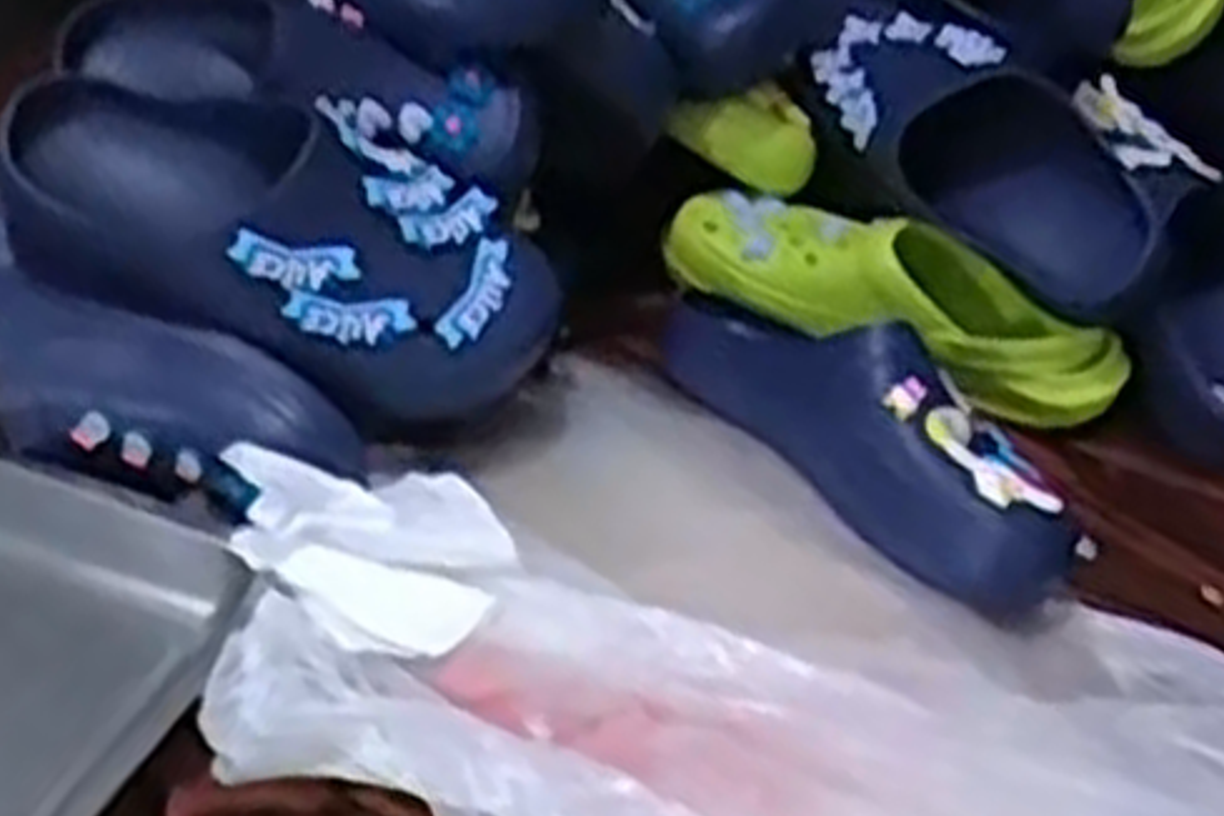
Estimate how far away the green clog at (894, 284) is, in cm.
112.4
